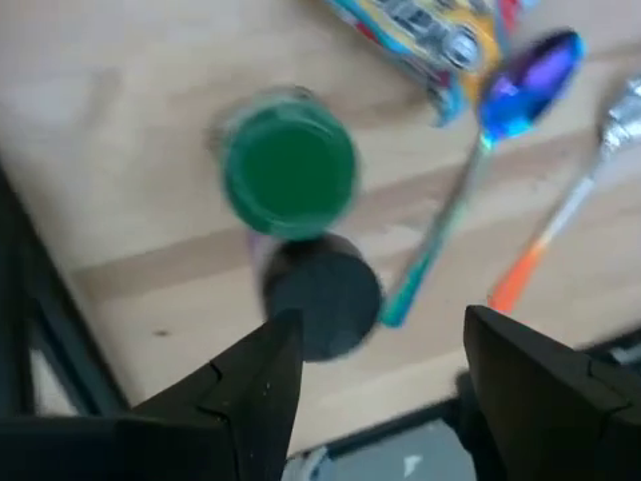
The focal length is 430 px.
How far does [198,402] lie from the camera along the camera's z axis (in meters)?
0.062

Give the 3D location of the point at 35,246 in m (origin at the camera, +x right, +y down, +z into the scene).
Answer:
(-0.141, 0.003, 0.219)

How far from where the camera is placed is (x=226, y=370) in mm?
72

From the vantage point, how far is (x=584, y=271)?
12.11 inches

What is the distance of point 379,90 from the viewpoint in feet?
0.776

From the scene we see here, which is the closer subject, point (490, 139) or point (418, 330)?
point (490, 139)

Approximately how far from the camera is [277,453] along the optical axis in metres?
0.081

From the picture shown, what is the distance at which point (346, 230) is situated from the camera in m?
0.262

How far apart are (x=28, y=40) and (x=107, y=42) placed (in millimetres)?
33

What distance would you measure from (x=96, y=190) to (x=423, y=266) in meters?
0.195

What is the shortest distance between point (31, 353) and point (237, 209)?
0.125m

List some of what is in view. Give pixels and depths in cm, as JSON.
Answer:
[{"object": "snack bag", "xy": [418, 34], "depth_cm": 19.4}]

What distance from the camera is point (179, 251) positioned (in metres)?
0.248

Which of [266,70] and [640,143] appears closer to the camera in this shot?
[266,70]

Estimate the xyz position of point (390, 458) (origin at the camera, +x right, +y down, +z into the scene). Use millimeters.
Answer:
(55, 170, 331)

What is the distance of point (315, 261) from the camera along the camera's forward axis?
0.146 m

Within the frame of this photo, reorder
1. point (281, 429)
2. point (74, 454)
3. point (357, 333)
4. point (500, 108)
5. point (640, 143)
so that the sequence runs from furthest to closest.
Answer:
1. point (640, 143)
2. point (500, 108)
3. point (357, 333)
4. point (281, 429)
5. point (74, 454)

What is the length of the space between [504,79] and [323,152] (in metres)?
0.147
